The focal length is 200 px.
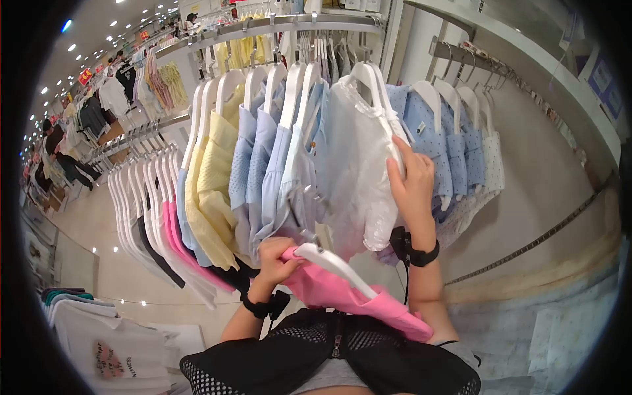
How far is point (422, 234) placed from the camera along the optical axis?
0.290m

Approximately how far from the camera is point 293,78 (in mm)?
304

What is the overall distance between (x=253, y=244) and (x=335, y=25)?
1.420 ft

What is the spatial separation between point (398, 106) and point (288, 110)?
25.9cm

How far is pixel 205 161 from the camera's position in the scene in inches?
11.05

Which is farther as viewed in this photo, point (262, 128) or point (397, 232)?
point (397, 232)

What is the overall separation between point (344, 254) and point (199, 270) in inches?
17.90

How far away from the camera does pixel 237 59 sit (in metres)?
1.865

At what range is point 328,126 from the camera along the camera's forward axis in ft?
2.016

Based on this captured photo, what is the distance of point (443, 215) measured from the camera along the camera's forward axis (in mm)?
506

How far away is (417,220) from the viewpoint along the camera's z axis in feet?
0.944

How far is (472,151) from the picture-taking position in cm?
37.5

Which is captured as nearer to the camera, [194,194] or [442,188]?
[194,194]

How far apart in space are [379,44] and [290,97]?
97.9cm

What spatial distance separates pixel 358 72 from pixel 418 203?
0.269 meters

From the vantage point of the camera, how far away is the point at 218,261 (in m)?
0.388

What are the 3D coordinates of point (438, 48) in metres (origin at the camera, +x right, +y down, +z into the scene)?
(0.190, -0.241, 0.240)

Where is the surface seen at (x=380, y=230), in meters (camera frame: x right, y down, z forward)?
(0.097, 0.073, 0.353)

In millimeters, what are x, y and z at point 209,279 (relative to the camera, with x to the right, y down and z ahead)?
(-361, 275, 502)

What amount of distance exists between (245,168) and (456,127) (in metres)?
0.418
